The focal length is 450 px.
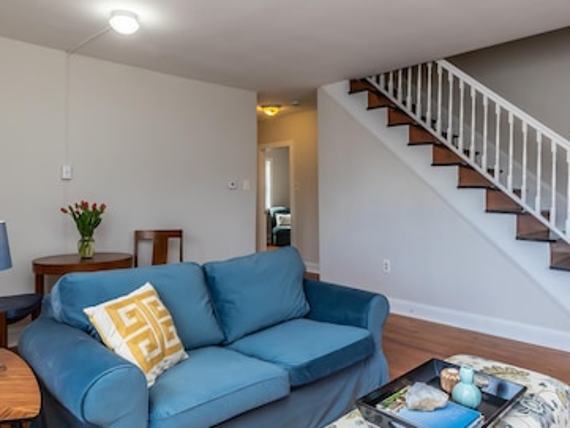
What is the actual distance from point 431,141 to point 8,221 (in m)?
3.60

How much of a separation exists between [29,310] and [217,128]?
2.61m

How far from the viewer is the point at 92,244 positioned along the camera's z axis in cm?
347

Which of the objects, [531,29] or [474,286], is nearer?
[531,29]

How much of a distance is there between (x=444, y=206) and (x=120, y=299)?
3091 mm

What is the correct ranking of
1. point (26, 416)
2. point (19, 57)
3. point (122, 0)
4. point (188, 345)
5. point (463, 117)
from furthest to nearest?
point (463, 117) > point (19, 57) > point (122, 0) > point (188, 345) > point (26, 416)

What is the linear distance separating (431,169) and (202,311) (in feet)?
9.09

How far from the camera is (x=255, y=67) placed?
4.14 m

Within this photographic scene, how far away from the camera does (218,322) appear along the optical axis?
230cm

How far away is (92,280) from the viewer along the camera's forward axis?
6.56 feet

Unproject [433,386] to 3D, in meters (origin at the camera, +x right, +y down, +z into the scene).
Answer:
(0.54, 0.62, 1.63)

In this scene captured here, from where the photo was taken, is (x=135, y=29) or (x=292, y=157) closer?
(x=135, y=29)

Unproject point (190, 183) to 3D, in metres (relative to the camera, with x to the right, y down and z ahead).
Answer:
(-0.95, -0.31, 4.58)

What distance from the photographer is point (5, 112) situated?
3.41m

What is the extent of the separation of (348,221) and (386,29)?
86.9 inches

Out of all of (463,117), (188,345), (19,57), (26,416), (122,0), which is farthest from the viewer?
(463,117)

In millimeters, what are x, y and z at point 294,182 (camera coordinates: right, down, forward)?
(149, -483, 6843)

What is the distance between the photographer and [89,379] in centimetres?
138

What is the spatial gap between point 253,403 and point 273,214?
708 centimetres

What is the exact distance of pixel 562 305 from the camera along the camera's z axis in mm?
3362

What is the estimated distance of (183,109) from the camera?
14.8 ft

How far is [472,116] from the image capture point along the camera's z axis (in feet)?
13.0

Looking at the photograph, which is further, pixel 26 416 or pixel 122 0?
pixel 122 0
